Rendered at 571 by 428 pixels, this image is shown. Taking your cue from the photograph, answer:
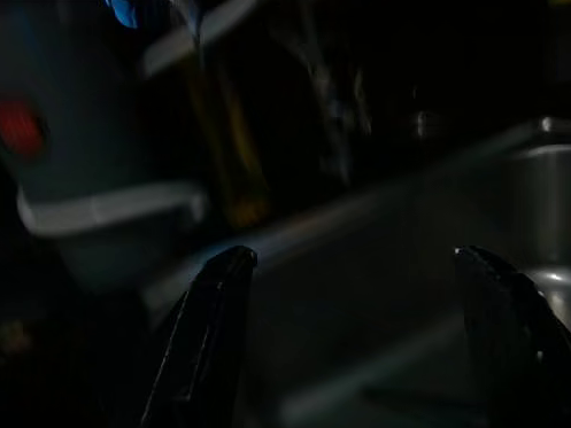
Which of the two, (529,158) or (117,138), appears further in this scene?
(529,158)

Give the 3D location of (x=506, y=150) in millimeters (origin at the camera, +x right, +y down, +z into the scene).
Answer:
(261, -75, 536)

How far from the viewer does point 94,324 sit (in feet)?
1.341

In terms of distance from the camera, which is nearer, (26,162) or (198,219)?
(26,162)

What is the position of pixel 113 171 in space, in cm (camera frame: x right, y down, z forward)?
(-14.6, -3.7, 41.0)

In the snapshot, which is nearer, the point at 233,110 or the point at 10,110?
the point at 10,110

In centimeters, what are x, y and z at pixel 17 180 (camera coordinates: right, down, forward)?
(-22.5, -2.8, 41.1)

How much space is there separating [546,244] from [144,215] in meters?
0.457

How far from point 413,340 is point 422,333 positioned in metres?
0.014

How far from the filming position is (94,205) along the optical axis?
40.7 cm

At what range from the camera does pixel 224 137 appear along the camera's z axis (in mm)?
459

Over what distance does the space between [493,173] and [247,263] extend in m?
0.489

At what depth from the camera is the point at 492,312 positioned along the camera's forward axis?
0.088 meters

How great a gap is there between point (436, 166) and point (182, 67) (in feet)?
0.968

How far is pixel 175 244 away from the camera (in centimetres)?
46.7

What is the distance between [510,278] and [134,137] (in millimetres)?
388

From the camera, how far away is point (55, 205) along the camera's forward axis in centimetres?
40.8

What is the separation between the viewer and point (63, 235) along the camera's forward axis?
0.421 metres

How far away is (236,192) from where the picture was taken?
48.7cm

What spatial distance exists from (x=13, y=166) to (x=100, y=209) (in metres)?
0.077

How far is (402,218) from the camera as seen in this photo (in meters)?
0.509
